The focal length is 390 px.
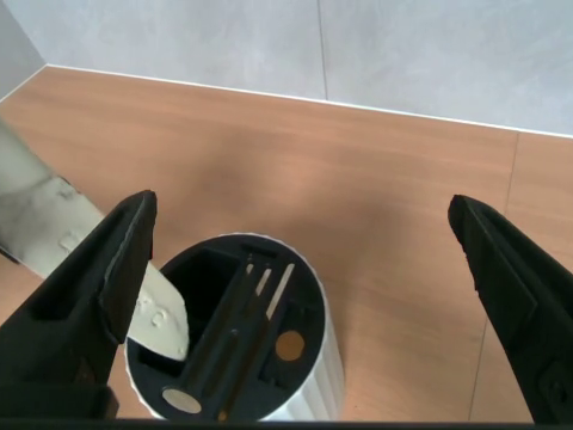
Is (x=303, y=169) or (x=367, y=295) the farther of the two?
(x=303, y=169)

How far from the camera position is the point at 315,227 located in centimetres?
58.0

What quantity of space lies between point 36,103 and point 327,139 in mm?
727

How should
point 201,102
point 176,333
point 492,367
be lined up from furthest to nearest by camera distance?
1. point 201,102
2. point 492,367
3. point 176,333

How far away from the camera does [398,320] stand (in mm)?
472

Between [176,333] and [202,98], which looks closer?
[176,333]

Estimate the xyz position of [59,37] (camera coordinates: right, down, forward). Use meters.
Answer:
(-0.527, -0.411, 0.880)

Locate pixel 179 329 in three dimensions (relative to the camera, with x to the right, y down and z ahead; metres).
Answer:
(-0.076, 0.081, 0.275)

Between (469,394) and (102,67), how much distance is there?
3.148ft

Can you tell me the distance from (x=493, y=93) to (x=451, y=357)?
0.382m

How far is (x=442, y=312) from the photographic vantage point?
47.0cm

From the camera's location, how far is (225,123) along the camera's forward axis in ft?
2.525

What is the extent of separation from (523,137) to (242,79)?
1.605ft

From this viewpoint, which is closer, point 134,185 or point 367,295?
point 367,295

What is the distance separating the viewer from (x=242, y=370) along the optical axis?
260mm

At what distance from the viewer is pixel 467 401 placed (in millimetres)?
408

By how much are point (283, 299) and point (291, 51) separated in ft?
1.637

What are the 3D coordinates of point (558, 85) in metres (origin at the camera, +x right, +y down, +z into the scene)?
(0.366, -0.175, 0.532)

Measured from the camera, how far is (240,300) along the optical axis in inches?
11.46

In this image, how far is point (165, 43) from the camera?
758mm

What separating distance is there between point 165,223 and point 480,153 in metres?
0.505

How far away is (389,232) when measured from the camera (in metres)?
0.552

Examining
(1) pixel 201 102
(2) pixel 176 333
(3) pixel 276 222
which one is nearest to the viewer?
(2) pixel 176 333
